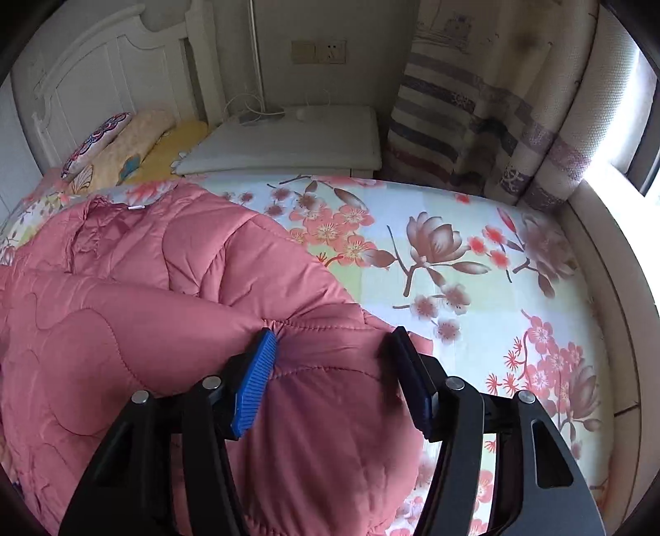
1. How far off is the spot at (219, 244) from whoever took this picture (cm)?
~13.9 cm.
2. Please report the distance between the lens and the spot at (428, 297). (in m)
~0.154 m.
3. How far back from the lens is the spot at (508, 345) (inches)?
~5.2 in.
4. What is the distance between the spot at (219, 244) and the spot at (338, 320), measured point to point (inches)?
~3.3 in.
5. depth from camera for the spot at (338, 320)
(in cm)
~11.3 cm.
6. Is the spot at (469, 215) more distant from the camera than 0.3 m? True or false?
False.
